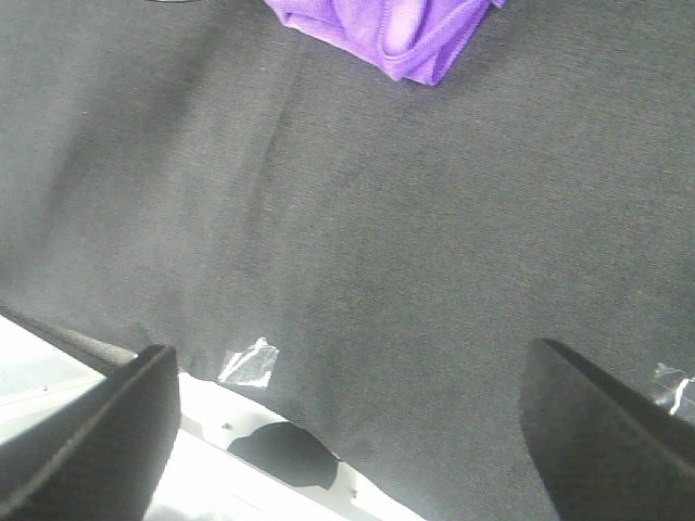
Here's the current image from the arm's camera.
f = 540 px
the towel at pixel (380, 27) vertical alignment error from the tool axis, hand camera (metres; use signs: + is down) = -0.08
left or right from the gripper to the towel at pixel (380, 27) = right
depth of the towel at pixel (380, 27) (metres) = 0.38
